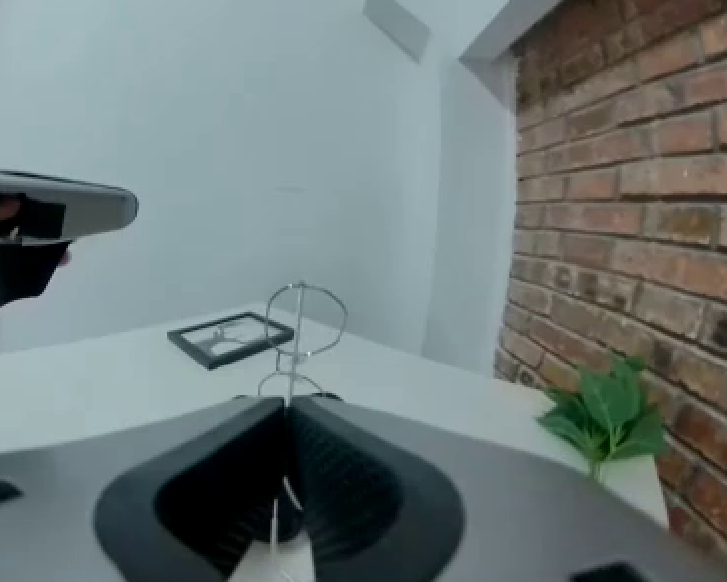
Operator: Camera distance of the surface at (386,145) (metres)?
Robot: approximately 0.787 m
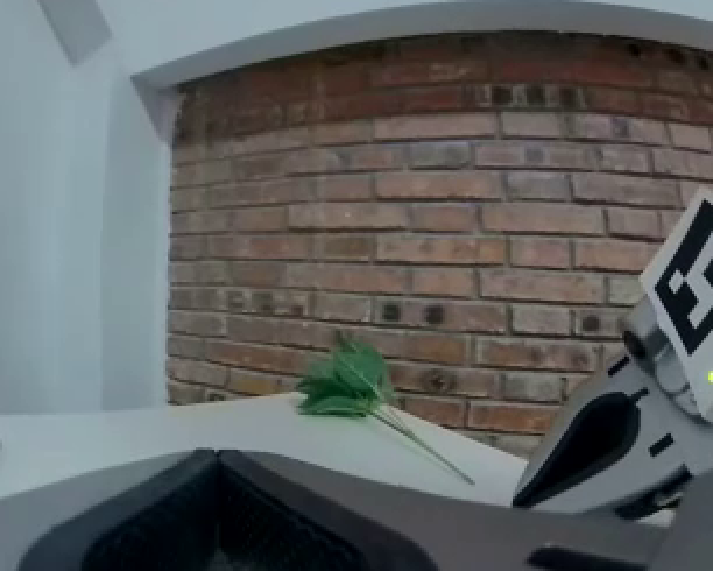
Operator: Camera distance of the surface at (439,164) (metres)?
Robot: approximately 0.678 m
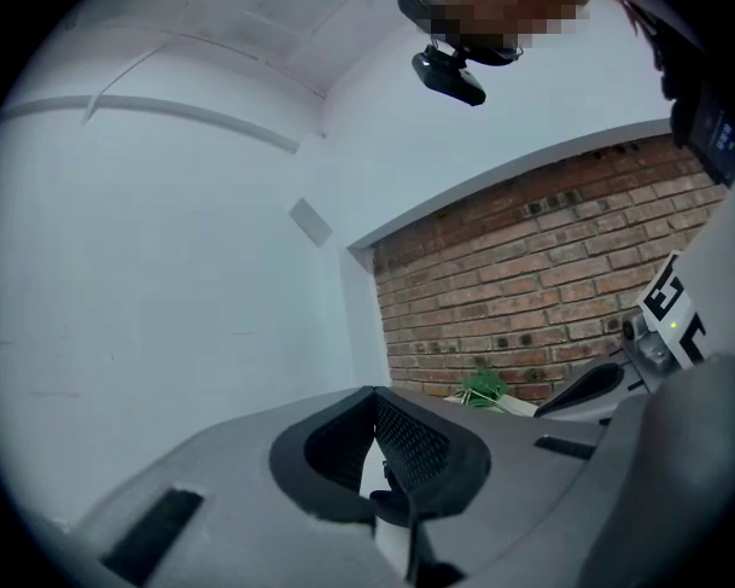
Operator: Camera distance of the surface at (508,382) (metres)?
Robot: approximately 0.477 m
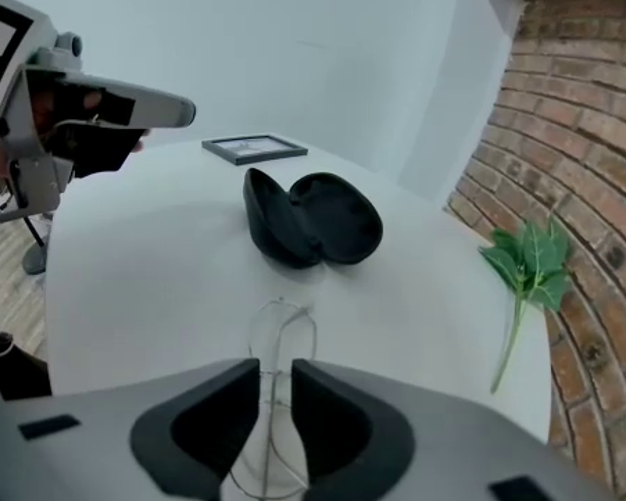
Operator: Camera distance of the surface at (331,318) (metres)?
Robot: approximately 0.161 m
